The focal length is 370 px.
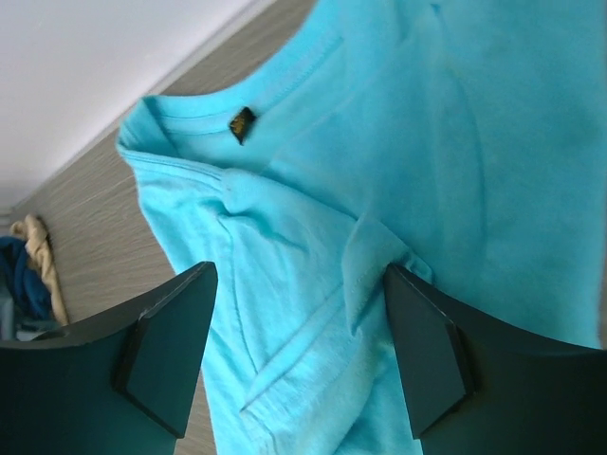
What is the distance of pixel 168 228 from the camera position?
22.9 cm

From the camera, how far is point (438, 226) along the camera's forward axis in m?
0.140

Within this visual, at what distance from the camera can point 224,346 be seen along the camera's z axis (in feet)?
0.719

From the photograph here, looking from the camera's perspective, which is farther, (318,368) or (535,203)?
(318,368)

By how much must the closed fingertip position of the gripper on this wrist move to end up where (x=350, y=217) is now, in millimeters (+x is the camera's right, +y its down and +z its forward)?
(22, -22, 11)

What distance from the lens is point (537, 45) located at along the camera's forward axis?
0.370 ft

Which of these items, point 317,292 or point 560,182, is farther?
point 317,292

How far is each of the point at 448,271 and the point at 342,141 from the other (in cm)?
6.9

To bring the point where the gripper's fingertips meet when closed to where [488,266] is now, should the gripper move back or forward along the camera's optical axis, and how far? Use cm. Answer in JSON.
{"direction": "back", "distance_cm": 1.9}

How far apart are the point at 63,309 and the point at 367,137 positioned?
470 millimetres

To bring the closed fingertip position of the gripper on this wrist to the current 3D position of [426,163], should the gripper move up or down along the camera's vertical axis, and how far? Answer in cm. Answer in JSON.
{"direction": "up", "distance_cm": 4.2}

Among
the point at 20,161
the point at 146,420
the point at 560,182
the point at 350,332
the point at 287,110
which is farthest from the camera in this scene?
the point at 20,161

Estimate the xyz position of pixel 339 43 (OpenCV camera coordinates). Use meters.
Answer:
(0.014, -0.078, 0.157)

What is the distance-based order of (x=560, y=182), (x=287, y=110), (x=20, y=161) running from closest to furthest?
(x=560, y=182)
(x=287, y=110)
(x=20, y=161)

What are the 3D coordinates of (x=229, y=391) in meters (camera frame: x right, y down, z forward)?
(-0.045, 0.098, 0.221)

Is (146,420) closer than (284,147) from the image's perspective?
Yes

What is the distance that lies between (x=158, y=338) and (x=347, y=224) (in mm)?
92

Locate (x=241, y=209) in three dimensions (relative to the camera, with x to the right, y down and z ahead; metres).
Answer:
(-0.033, -0.009, 0.195)

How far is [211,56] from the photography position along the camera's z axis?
0.212 meters

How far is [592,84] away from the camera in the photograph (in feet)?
0.346

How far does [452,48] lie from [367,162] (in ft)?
0.168

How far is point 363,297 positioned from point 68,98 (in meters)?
0.261

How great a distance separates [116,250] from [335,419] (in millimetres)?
260

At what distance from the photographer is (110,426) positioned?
0.239 ft

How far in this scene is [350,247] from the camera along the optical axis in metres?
0.152

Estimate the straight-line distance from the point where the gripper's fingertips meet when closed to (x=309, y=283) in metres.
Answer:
0.027

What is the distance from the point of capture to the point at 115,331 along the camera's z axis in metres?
0.077
